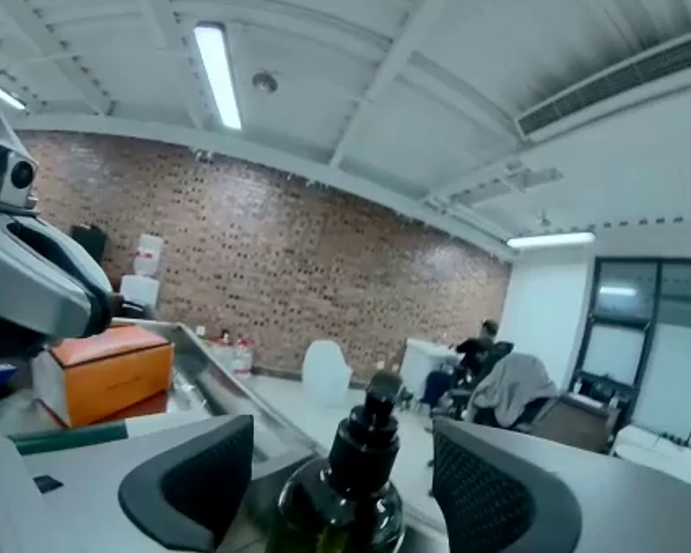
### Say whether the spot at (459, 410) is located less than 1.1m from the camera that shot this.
No.

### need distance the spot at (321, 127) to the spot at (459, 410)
About 3.77m.

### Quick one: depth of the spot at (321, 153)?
About 3.66m.

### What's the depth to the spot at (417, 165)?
About 3.42m.

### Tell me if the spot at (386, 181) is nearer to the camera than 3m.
No.

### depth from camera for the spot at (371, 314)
About 3.96m.

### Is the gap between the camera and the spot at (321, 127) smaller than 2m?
No.

